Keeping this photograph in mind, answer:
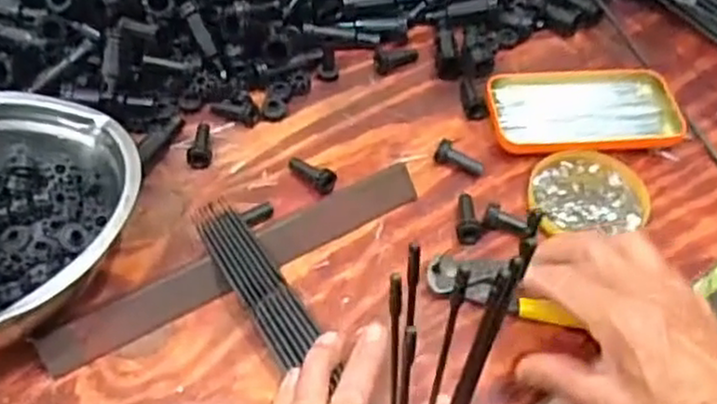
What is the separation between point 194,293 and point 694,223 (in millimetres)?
353

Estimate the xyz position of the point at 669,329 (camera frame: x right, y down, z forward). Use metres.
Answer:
(0.155, 0.063, 0.364)

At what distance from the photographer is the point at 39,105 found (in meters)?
0.504

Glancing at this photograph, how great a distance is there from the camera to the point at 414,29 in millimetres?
659

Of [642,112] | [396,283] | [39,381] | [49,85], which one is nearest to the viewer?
[39,381]

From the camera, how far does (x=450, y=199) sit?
0.531 metres

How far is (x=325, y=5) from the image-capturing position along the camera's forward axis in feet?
2.047

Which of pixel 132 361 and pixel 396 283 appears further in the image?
pixel 396 283

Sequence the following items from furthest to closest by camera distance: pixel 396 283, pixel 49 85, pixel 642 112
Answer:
pixel 642 112, pixel 49 85, pixel 396 283

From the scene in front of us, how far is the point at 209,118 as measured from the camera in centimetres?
57.6

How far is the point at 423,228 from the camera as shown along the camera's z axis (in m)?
0.516

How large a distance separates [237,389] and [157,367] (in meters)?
0.052

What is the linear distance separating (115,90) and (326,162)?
165mm

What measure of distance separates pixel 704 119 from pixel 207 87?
0.401 metres

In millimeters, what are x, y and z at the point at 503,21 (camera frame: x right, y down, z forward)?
(129, -160, 651)

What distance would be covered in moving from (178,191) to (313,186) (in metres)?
0.097

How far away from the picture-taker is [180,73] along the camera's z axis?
565 mm

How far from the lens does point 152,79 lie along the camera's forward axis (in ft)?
1.909

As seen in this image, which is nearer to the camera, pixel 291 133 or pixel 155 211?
pixel 155 211

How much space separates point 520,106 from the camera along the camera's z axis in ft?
2.016

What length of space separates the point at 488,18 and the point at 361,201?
23.2 centimetres

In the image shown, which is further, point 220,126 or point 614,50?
point 614,50

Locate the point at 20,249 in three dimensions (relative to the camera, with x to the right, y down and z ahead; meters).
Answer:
(-0.219, 0.030, 0.474)
